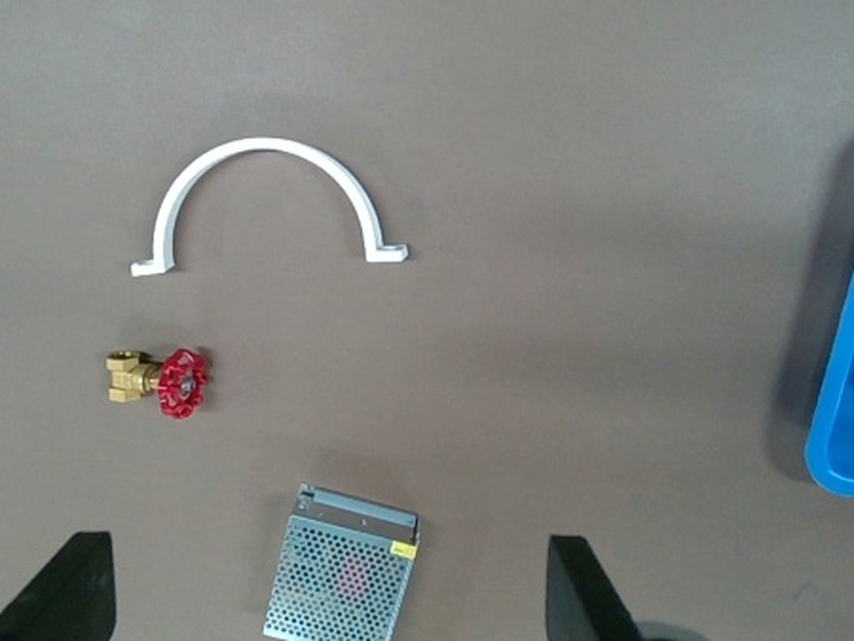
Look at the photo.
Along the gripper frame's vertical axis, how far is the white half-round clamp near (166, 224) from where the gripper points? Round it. The gripper should go 8 centimetres up.
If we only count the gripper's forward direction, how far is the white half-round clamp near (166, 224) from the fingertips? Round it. About 37 centimetres along the axis.
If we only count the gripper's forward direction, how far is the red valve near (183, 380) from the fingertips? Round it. About 37 centimetres along the axis.
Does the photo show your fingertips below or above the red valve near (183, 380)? In the photo, the fingertips are below the red valve near (183, 380).
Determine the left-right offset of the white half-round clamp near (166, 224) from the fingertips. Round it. 14 centimetres left or so.
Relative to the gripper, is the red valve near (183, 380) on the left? yep
